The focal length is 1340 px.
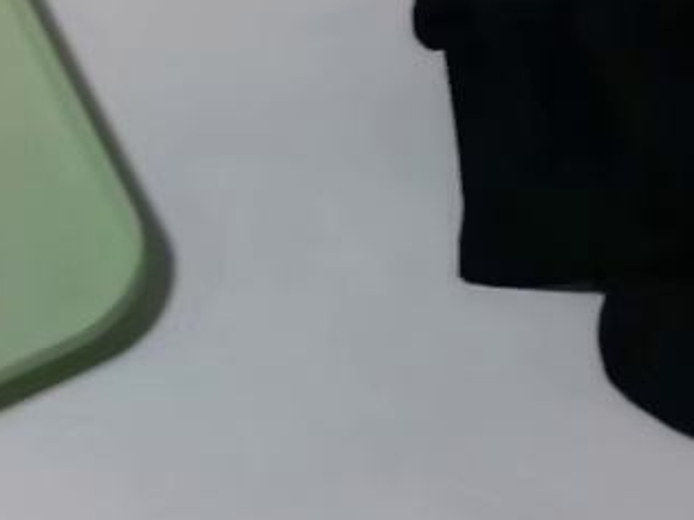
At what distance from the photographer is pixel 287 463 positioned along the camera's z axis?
1.260 feet

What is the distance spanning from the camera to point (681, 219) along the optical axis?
0.406 metres

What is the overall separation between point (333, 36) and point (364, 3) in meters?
0.018

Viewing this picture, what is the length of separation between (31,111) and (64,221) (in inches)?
1.89

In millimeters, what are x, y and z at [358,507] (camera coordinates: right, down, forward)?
(3, 70, 376)

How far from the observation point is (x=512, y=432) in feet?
1.257

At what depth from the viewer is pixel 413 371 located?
1.298 ft

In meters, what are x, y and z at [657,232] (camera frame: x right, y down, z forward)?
(0.093, -0.008, 0.405)

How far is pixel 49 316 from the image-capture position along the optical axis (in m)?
0.411

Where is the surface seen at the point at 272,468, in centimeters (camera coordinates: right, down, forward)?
(-2.2, 6.0, 38.4)

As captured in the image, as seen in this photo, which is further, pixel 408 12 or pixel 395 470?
pixel 408 12

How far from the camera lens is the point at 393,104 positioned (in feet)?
1.465

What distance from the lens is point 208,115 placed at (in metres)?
0.451

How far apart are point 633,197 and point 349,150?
0.092 meters

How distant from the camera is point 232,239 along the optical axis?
0.426 m

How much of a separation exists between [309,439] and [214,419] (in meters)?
0.029

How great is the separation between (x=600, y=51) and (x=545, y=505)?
145 millimetres

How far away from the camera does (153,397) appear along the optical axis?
0.399 m

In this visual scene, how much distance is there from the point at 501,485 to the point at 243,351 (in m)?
0.087

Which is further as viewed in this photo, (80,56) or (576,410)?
(80,56)
